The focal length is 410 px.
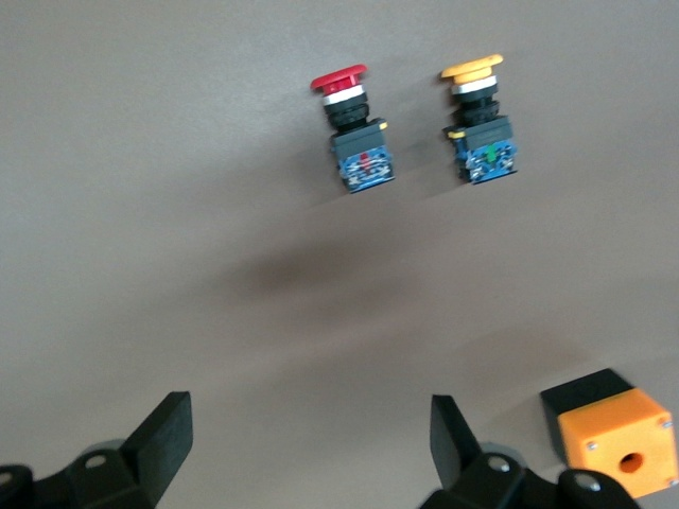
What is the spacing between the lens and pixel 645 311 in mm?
362

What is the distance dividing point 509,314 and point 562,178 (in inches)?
4.69

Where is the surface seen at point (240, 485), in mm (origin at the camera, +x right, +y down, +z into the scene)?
(-96, 216, 384)

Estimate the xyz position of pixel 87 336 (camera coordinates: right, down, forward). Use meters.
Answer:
(-0.205, 0.065, 0.327)

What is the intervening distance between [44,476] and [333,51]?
1.424 ft

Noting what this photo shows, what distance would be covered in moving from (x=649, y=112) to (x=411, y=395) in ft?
0.972

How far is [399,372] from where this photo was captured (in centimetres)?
36.0

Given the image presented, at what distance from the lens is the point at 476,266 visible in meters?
0.336

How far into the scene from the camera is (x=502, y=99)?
298 millimetres

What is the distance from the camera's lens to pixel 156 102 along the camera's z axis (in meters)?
0.280

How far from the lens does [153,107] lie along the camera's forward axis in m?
0.280

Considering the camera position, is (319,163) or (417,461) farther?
(417,461)

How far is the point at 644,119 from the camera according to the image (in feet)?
1.018

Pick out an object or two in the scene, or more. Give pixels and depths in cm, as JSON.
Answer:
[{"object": "orange box", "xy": [615, 429], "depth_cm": 32.0}]

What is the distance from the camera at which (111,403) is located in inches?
13.67

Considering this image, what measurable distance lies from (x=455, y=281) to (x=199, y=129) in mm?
228

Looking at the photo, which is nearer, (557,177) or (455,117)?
(455,117)

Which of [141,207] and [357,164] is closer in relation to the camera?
[357,164]
